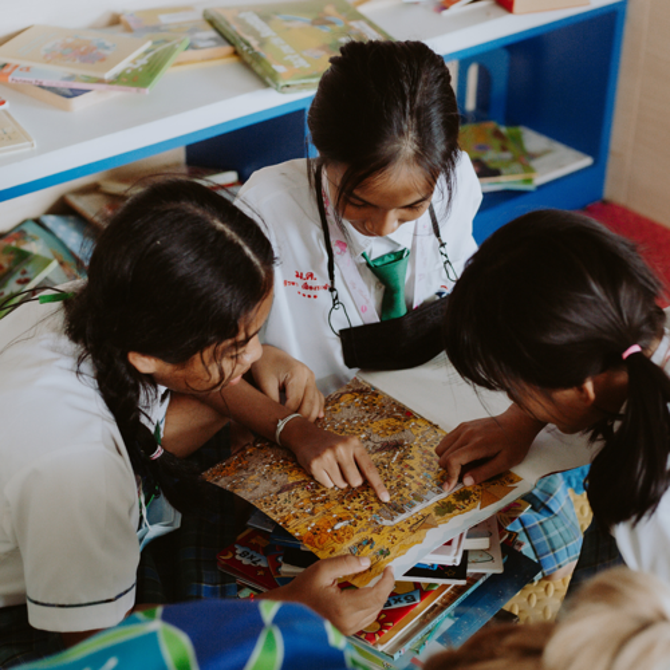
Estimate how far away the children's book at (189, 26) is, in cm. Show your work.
Opposite edges: (120, 14), (233, 53)
Physical span ≈ 27.6 cm
Apparent span = √((233 - 120)² + (53 - 14)²) = 120 px
Focal length ≈ 740 px
Distance from the camera = focal length · physical span / apparent span = 740 · 27.6 / 120 = 170.2 cm
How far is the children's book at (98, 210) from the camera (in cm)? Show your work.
Opposite edges: (66, 193), (106, 225)
Physical span ≈ 12.6 cm
Apparent span = √((106 - 66)² + (225 - 193)²) = 51 px
Distance from the camera = focal length · physical span / apparent span = 740 · 12.6 / 51 = 182.8 cm
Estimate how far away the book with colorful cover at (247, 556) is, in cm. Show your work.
Opposite edges: (250, 528), (250, 587)
Physical span ≈ 8.2 cm
Apparent span = 587 - 528 = 59 px
Distance from the camera = focal length · physical span / apparent span = 740 · 8.2 / 59 = 102.8 cm
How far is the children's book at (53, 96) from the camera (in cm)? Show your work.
Opposite edges: (3, 84), (117, 93)
Physical span ≈ 22.8 cm
Apparent span = √((117 - 3)² + (93 - 84)²) = 114 px
Distance from the camera = focal length · physical span / apparent span = 740 · 22.8 / 114 = 148.0 cm
